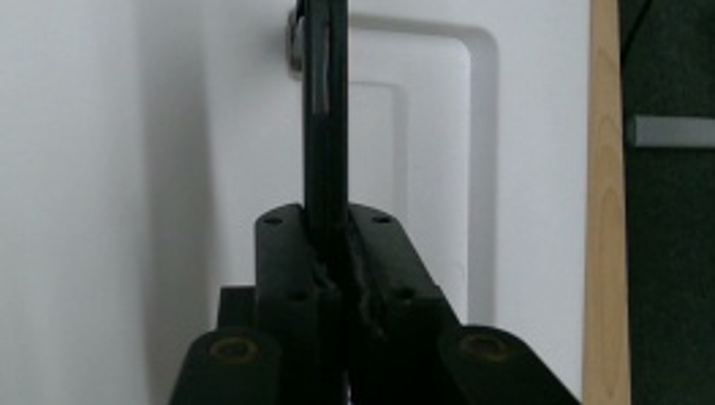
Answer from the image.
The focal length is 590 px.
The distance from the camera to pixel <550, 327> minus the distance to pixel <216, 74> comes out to 9.5cm.
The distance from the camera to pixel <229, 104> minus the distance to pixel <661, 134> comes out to -97.4cm.
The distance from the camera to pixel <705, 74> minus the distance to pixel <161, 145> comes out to 108.7cm.
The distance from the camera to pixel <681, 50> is 131.1cm.
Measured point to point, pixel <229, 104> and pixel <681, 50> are 128.3cm apart.
